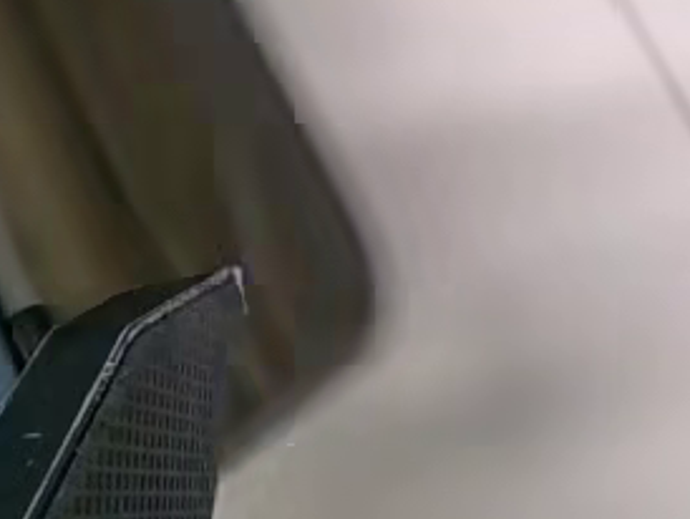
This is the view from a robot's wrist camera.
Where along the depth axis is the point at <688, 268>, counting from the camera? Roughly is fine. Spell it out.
eleven inches
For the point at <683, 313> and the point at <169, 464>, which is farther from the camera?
the point at <683, 313>
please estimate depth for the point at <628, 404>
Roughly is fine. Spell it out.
ten inches
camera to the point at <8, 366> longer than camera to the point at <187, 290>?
yes
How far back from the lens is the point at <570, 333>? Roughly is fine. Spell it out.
ten inches
